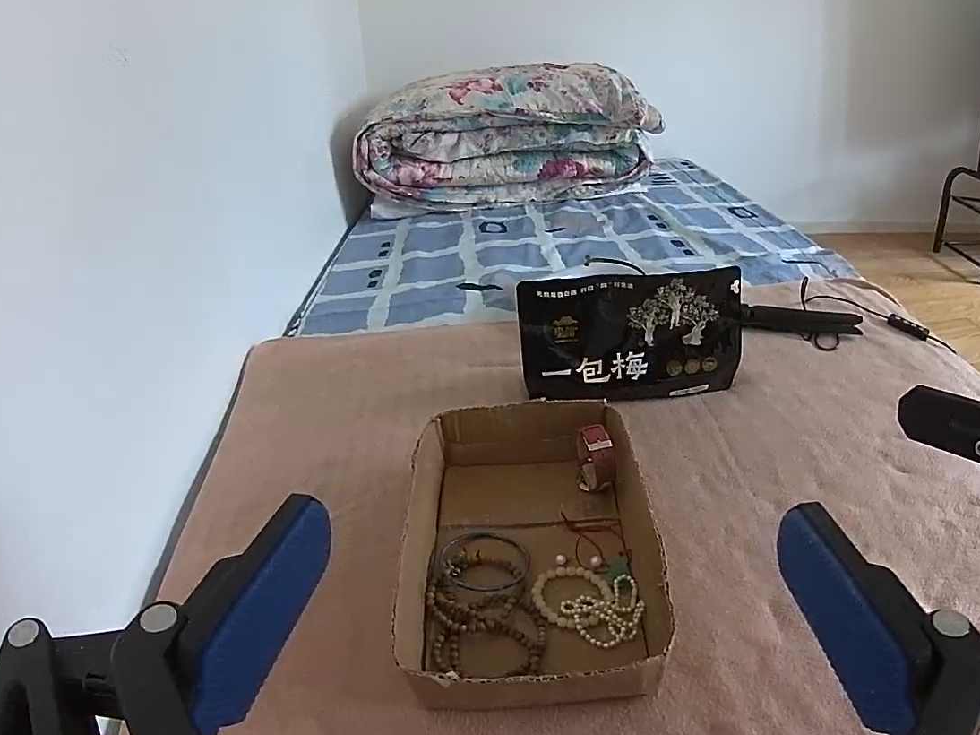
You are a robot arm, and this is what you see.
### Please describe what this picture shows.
The picture shows two blue-padded gripper fingers in front of a bed, on which rest an open box of bracelets and other jewellery, a black package with white Chinese characters, and a folded floral quilt.

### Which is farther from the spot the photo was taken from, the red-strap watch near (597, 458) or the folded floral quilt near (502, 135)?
folded floral quilt

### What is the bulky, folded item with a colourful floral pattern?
It is a folded quilt.

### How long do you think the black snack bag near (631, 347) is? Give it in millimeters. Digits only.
233

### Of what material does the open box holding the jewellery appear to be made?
It appears to be made of corrugated cardboard.

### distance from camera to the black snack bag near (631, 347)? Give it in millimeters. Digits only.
571

